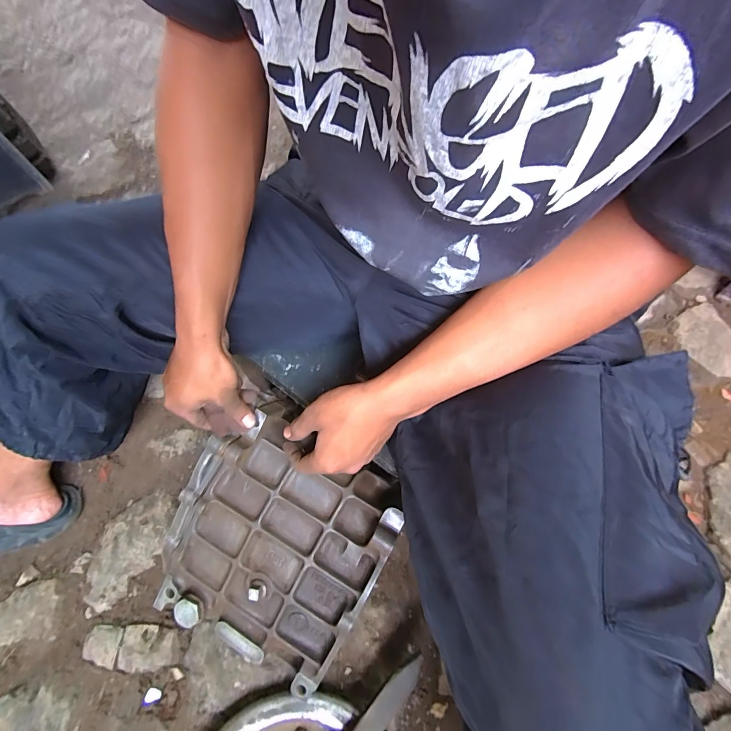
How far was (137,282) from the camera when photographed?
15.84 inches

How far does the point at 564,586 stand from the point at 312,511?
304mm

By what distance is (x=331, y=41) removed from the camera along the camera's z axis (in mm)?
223

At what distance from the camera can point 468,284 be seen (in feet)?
1.03

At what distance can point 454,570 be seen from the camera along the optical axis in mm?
267

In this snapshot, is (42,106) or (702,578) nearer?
(702,578)

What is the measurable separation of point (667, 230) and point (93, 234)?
490 mm

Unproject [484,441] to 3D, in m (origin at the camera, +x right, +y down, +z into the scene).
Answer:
(0.091, 0.058, 0.294)

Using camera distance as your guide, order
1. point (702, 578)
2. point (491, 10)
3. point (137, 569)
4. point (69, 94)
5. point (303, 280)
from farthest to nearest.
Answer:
point (69, 94) → point (137, 569) → point (303, 280) → point (702, 578) → point (491, 10)

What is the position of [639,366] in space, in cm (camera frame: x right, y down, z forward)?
(20.9, 0.1, 29.4)

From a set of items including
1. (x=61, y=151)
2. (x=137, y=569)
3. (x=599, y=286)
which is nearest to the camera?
(x=599, y=286)

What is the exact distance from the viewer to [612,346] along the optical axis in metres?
0.32

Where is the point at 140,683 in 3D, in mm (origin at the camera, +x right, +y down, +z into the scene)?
(-324, 459, 554)

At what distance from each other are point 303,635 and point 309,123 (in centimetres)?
51.2

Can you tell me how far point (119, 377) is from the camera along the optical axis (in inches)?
22.25

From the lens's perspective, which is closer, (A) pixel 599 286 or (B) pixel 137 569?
(A) pixel 599 286

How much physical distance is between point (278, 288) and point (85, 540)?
572mm

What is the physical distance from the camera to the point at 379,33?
0.20m

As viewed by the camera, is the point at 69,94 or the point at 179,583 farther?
the point at 69,94

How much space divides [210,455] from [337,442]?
0.641ft

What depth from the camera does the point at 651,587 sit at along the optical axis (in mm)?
208

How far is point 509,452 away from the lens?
0.27 m

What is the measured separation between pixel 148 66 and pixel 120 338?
1.14m
